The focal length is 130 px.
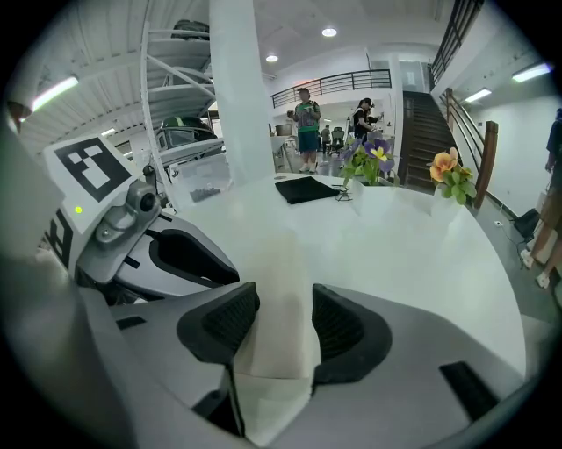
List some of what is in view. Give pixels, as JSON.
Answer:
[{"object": "glasses case", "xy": [281, 264]}, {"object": "staircase", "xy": [421, 124]}]

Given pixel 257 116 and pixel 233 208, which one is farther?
pixel 257 116

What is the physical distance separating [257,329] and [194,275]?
8.0cm

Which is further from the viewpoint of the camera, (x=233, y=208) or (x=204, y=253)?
(x=233, y=208)

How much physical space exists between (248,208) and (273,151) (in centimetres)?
141.2

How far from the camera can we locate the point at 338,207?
29.5 centimetres

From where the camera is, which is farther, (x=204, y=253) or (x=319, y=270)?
(x=319, y=270)

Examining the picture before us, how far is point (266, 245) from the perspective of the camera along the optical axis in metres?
0.218

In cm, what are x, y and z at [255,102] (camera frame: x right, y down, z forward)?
(-18.2, -78.0, 68.8)

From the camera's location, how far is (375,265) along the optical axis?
0.152 meters

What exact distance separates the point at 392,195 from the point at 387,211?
2.23 inches

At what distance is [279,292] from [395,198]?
1.247 feet

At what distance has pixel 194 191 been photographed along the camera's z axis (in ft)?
3.215

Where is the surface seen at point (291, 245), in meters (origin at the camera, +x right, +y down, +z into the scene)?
(0.014, 0.040, 0.210)

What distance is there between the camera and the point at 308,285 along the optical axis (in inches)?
5.80

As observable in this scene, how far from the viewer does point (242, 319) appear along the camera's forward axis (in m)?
0.077

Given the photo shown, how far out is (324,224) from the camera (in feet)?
0.809

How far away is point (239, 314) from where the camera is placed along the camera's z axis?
73 millimetres
